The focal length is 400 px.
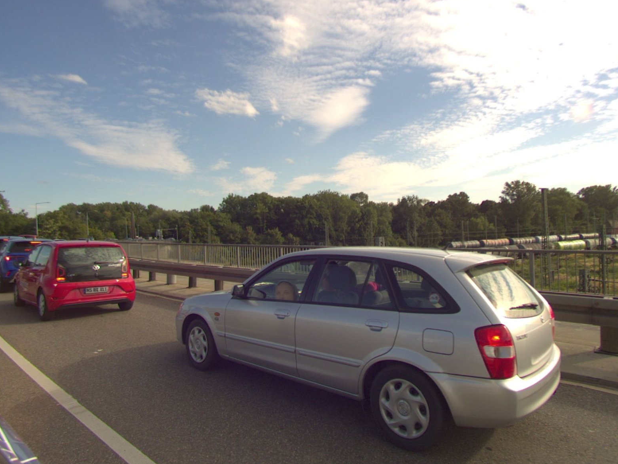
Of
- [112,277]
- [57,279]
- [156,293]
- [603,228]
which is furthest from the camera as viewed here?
[603,228]

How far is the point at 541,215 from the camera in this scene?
179 ft

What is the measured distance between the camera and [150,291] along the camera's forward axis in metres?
11.1

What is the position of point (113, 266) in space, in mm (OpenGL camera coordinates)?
(-3850, -654, -7847)

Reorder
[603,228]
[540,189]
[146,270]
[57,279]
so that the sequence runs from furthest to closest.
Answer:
[540,189] > [603,228] > [146,270] > [57,279]

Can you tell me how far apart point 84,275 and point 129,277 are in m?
0.86

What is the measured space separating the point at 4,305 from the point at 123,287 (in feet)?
12.4

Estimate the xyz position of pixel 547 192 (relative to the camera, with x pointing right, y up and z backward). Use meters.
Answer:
(32.52, 5.29, -53.81)

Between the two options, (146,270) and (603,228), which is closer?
(146,270)

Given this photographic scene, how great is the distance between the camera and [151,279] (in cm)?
1279

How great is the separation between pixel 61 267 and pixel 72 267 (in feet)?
0.80

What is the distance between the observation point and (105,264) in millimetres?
7779

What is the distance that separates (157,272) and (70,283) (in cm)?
433

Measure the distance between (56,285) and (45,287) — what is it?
181mm

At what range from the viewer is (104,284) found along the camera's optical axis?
7590mm

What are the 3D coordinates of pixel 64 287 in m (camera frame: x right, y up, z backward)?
(-4.41, -0.97, -7.17)

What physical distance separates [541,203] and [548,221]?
246cm

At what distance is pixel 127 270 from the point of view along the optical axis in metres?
8.14

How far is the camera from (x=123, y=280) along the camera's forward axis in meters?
7.95

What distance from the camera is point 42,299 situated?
23.9 feet

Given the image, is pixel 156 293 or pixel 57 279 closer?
pixel 57 279

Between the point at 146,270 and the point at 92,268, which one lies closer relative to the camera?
the point at 92,268

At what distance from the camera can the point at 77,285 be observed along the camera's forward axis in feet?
23.9
